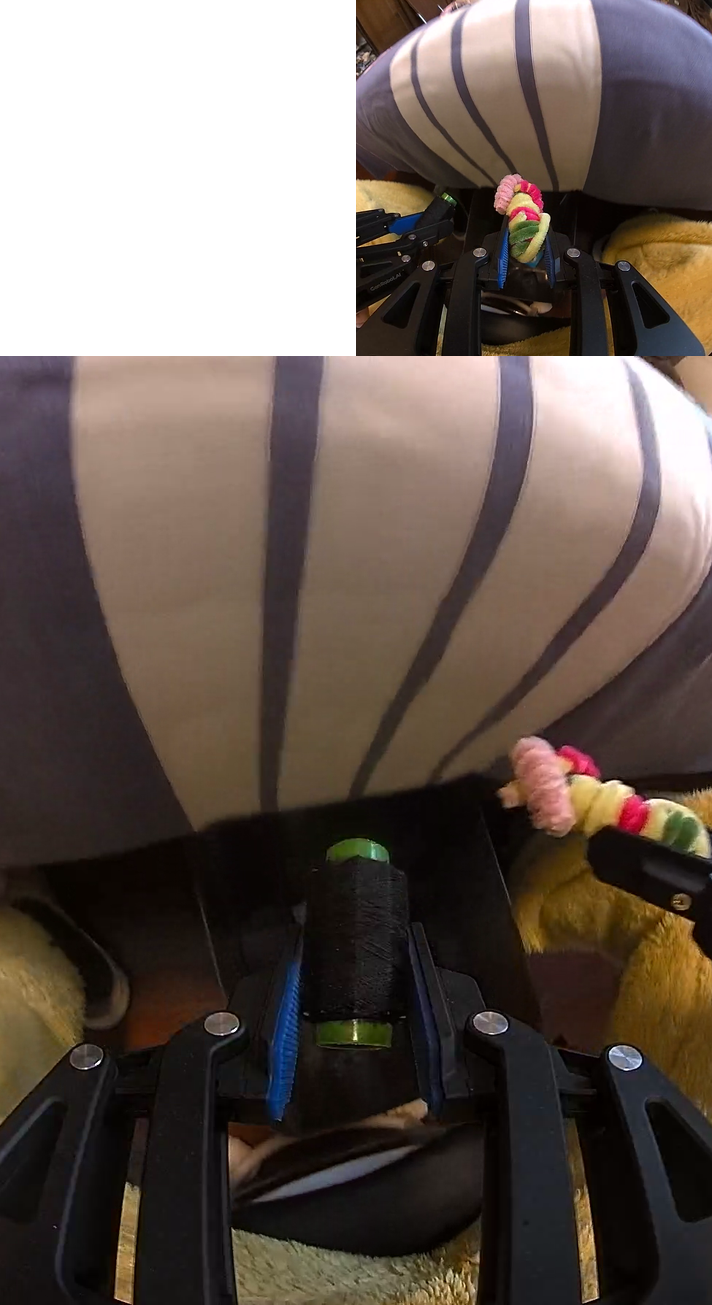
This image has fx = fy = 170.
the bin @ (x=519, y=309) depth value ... 12.7 inches.
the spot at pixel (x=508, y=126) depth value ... 5.5 inches.
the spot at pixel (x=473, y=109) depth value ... 4.9 inches.
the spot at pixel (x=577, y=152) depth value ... 6.1 inches.
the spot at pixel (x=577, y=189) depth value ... 9.8 inches.
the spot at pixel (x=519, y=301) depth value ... 13.5 inches.
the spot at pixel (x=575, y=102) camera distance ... 4.0 inches.
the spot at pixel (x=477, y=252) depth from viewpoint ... 2.9 inches.
